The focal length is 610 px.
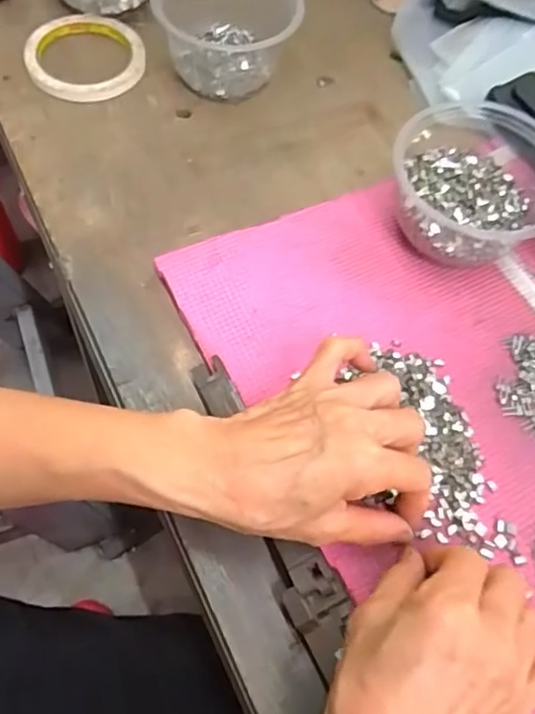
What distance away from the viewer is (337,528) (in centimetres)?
30.6

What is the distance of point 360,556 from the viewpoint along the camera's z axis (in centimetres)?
33.8

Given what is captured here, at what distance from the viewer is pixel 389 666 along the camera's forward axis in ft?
0.831

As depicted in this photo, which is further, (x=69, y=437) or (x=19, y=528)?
(x=19, y=528)

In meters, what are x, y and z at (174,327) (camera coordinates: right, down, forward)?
(-0.062, -0.019, 0.403)

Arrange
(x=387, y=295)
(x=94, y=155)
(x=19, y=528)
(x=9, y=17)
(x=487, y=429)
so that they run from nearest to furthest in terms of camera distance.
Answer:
(x=487, y=429), (x=387, y=295), (x=94, y=155), (x=9, y=17), (x=19, y=528)

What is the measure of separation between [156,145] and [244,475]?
0.306 m

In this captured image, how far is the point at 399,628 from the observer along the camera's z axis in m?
0.263

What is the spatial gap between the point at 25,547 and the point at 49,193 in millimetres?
740

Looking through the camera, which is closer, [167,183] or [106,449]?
[106,449]

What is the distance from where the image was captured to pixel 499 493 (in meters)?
0.365

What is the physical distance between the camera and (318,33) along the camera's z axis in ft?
1.830

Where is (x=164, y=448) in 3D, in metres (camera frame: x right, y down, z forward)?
(-0.050, 0.045, 0.294)

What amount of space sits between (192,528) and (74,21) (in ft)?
1.449

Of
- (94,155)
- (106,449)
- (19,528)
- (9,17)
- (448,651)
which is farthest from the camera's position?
(19,528)

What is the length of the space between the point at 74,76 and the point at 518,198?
358 millimetres

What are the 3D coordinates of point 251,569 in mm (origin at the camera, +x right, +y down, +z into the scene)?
(-10, 120, 341)

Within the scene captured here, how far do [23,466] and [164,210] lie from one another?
9.05 inches

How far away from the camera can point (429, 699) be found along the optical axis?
246 millimetres

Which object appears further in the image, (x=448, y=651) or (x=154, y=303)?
(x=154, y=303)

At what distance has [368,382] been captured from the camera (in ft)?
1.074

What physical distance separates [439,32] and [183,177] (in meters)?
0.277

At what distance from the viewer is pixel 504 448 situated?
37.9 cm
